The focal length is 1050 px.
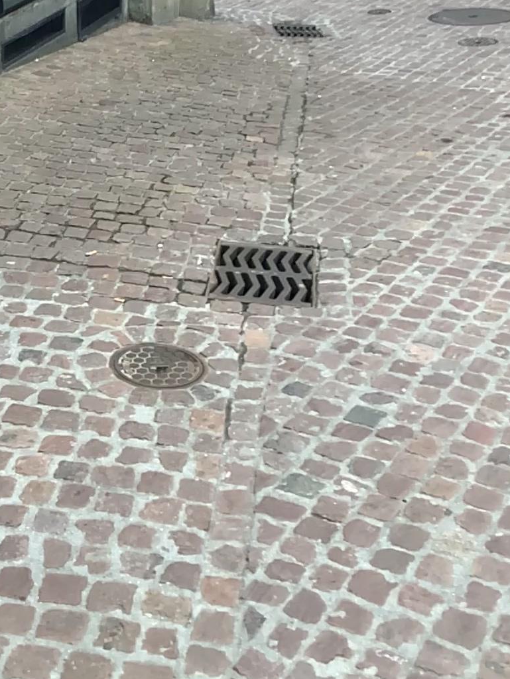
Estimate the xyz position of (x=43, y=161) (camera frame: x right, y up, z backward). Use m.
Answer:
(-0.93, 0.78, -4.54)

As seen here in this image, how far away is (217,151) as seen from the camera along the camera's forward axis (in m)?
4.84

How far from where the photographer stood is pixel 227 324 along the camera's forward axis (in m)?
3.41

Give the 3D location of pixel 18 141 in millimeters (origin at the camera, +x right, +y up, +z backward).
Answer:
(-1082, 907, -4719)

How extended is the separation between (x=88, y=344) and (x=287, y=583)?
117cm

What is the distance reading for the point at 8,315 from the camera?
3.33 meters

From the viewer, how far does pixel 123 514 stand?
2509 millimetres

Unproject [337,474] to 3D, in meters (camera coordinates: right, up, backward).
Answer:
(0.20, -0.33, -2.69)

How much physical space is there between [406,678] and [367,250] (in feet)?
6.94

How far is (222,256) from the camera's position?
12.7 ft

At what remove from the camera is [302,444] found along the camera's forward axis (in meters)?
2.81

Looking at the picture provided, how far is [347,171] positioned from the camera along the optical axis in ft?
15.6

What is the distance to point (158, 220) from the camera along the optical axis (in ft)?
13.5

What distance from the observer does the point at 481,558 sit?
7.94ft
